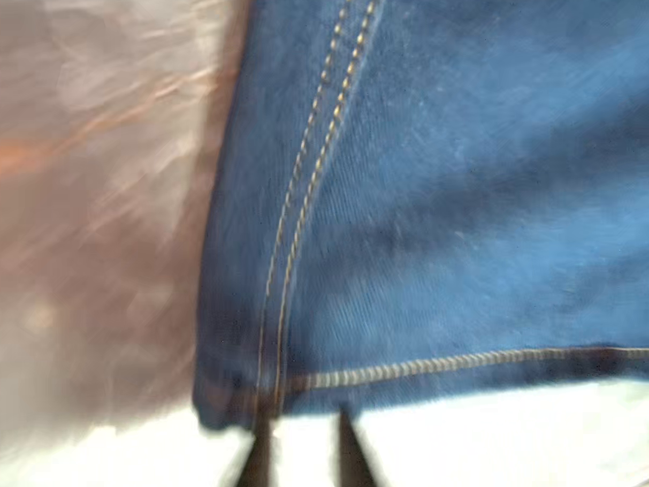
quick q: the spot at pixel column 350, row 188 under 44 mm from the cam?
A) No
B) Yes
A) No
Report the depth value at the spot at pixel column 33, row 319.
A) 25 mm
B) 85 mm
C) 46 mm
B) 85 mm
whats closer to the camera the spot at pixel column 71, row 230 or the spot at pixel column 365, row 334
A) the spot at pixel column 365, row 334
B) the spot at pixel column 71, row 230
B) the spot at pixel column 71, row 230
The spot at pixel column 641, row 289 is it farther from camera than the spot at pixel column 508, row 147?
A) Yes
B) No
A) Yes
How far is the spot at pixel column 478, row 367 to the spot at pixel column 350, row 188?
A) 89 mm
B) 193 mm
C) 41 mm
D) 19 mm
A) 89 mm
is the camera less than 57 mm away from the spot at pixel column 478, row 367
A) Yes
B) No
B) No
